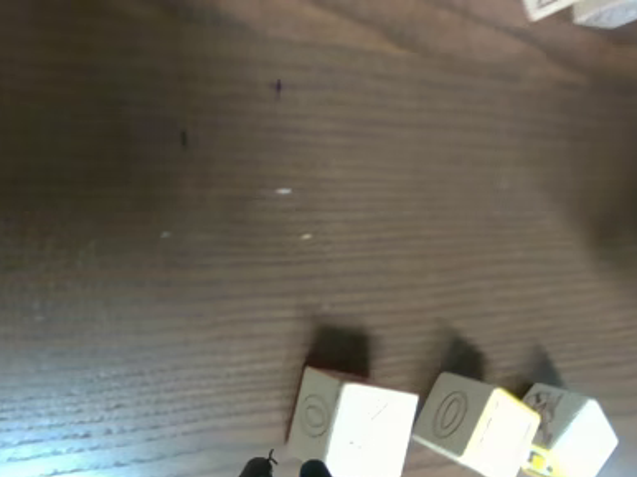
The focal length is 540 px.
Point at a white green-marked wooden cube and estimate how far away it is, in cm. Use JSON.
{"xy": [474, 423], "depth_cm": 19.8}
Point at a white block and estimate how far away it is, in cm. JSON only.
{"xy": [576, 439], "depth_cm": 22.0}
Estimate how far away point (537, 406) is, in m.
0.237
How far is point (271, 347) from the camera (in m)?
0.190
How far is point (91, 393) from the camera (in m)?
0.165
